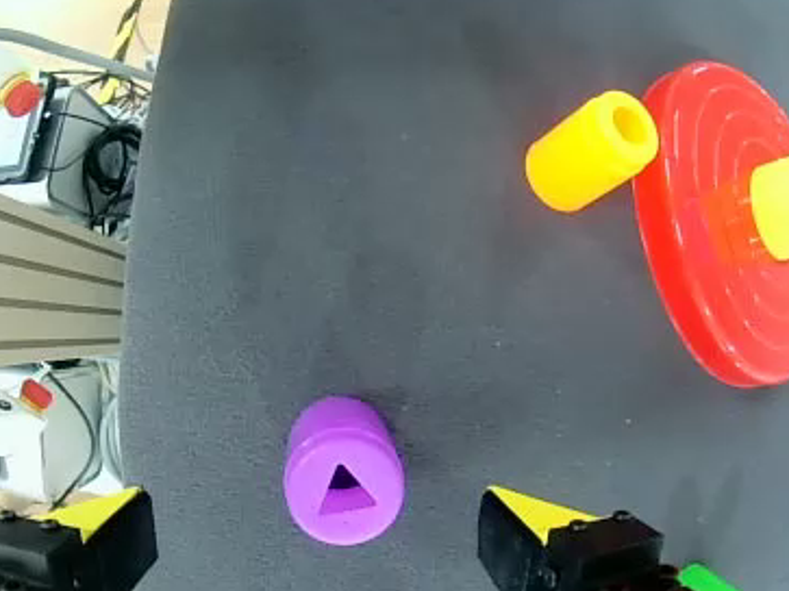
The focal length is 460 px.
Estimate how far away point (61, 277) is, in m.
0.473
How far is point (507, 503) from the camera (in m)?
0.086
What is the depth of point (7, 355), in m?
0.372
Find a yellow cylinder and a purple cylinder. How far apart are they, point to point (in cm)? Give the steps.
Yellow cylinder: pixel (605, 142), depth ≈ 11.3 cm
Purple cylinder: pixel (344, 470), depth ≈ 11.4 cm
Difference in the image plane ≈ 12.3 cm
Depth difference = 11.4 − 11.3 = 0.1 cm
Distance = √(difference in the image plane² + depth difference²) = √(12.3² + 0.1²) = 12.3 cm
